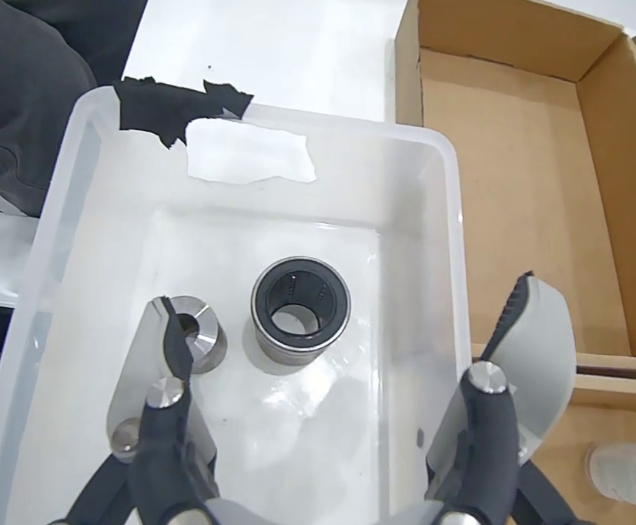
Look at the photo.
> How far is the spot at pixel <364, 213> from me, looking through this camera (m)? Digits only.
0.279
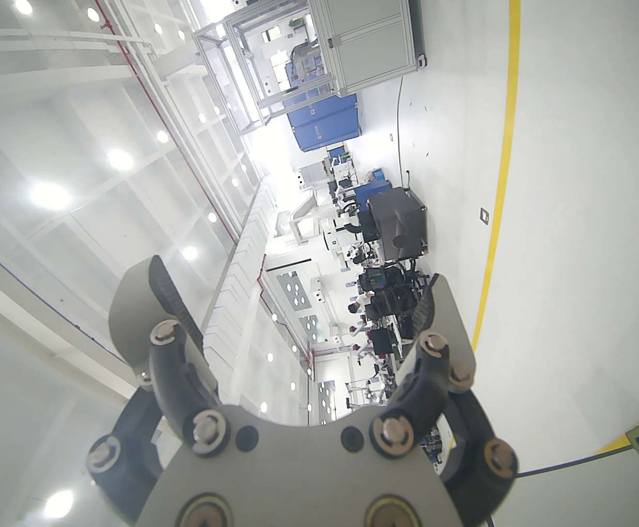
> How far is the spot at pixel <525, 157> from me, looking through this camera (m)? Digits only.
1.182
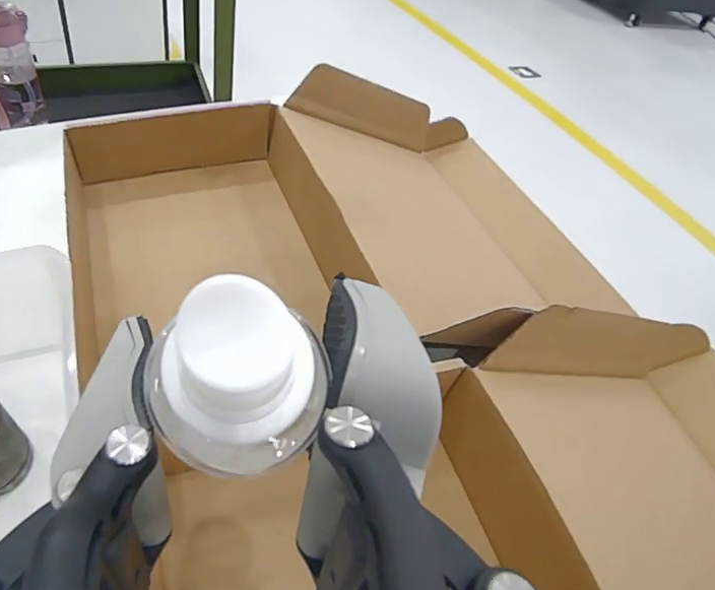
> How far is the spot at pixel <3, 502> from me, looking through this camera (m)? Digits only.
0.267
